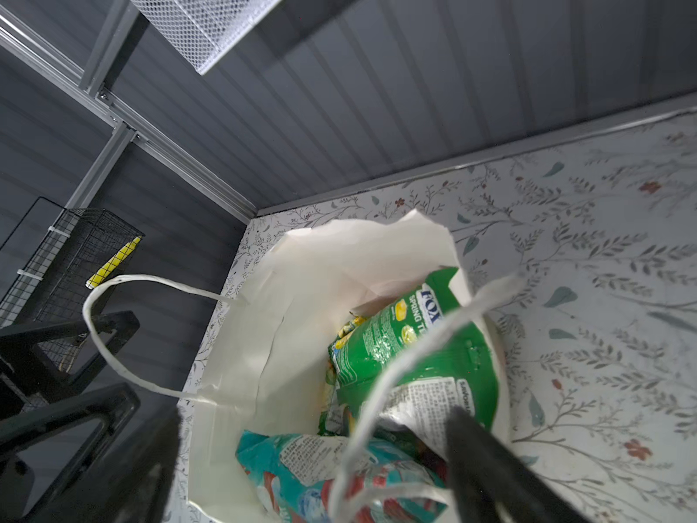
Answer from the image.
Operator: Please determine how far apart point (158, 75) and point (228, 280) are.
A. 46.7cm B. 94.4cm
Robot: A
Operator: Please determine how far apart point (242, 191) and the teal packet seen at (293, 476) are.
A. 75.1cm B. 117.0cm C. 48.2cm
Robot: A
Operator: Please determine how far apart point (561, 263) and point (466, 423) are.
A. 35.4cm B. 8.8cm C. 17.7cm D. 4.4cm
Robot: A
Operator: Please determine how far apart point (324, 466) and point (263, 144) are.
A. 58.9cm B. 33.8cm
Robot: A
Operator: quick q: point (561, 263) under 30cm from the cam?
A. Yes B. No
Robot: B
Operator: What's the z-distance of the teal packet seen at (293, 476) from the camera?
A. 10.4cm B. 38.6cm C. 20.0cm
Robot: C
